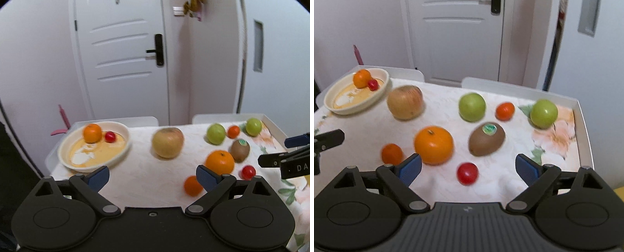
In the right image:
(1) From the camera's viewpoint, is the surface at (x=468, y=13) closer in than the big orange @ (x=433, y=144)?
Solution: Nope.
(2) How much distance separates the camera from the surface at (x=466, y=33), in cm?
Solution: About 113 centimetres.
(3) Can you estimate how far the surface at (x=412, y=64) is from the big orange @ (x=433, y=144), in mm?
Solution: About 1432 millimetres.
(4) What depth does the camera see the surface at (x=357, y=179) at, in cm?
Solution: About 7 centimetres.
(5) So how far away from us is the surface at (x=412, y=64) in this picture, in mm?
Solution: About 1450 millimetres.
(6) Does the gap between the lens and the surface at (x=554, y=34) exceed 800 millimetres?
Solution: Nope.
